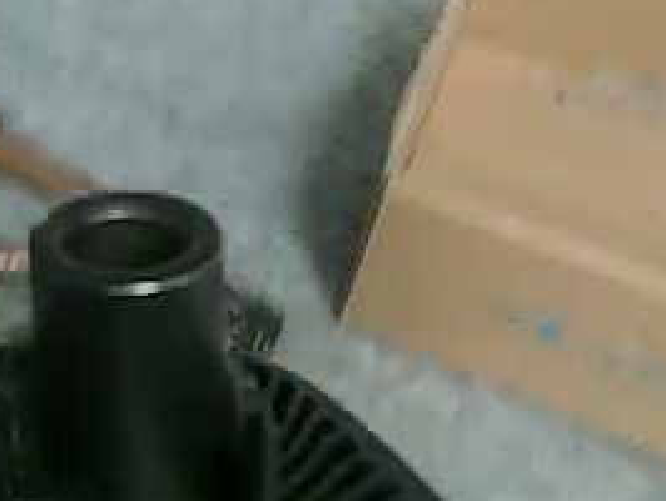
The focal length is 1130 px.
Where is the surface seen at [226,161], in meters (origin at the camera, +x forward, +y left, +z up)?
(0.316, 0.030, 0.025)

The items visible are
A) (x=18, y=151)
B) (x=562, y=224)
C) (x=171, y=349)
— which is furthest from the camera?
(x=562, y=224)

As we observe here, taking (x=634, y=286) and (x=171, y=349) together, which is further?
(x=634, y=286)

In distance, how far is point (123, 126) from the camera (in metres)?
0.316

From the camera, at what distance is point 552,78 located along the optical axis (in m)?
0.376

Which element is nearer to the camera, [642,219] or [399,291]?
[399,291]

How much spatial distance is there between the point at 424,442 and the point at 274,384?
0.490ft

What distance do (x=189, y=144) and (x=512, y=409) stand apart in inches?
4.45

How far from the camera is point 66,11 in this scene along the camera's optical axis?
0.347 metres

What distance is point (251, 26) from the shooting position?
0.364m

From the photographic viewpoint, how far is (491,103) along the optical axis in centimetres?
36.1

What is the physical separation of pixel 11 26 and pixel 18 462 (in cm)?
24.6

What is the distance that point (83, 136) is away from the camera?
310 mm

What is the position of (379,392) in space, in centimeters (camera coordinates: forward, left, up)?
(27.3, -1.1, -3.3)

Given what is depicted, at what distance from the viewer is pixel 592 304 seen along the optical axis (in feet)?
0.832

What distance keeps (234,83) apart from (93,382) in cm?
23.9

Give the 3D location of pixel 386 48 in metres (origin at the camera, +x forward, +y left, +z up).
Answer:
(0.372, -0.018, 0.066)

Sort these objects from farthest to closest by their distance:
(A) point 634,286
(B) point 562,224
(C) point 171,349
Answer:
(B) point 562,224, (A) point 634,286, (C) point 171,349

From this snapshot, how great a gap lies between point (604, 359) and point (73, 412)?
0.174 metres

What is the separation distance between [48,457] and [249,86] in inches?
9.31

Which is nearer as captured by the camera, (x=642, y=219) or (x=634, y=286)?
(x=634, y=286)

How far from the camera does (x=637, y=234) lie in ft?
1.094

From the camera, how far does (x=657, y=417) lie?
271mm
